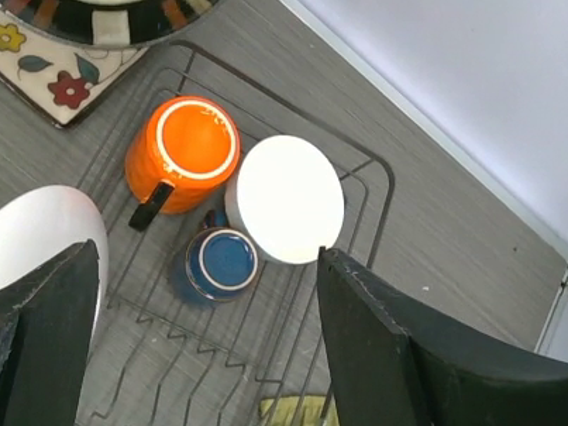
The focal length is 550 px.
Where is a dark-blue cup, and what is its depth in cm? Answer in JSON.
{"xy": [216, 268], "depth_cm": 44.2}
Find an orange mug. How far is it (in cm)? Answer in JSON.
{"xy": [183, 153], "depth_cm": 45.6}
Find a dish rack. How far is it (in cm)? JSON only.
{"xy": [181, 374], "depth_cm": 50.7}
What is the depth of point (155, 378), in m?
0.499
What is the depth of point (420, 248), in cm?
63.9
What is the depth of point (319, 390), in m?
0.545
